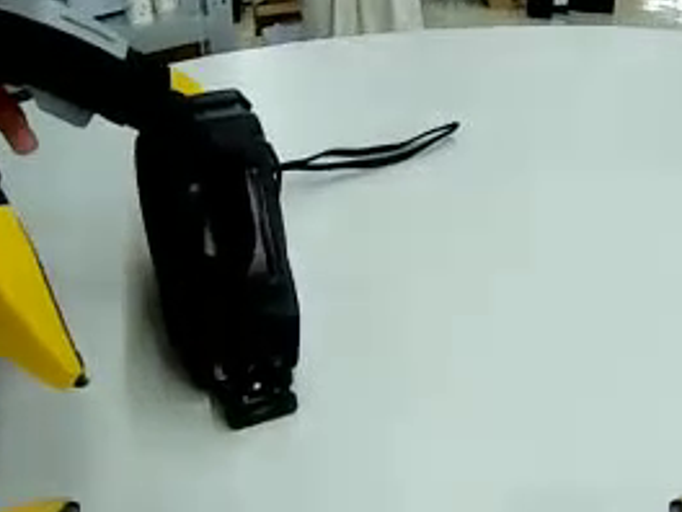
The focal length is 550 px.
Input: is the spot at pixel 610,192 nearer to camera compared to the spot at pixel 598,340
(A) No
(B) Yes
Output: (A)
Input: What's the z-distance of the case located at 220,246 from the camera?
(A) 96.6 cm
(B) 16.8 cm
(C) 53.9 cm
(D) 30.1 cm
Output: (B)
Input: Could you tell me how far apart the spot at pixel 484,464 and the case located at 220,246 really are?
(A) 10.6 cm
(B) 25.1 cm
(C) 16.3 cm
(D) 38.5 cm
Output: (A)
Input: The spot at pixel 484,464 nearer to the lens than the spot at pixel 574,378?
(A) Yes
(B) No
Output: (A)
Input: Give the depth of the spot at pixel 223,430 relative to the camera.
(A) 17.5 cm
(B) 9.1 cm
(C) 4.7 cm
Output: (A)
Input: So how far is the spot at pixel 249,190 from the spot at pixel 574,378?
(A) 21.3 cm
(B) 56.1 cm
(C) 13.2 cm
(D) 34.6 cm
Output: (C)
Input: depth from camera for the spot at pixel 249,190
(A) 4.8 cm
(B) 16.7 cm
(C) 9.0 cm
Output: (B)
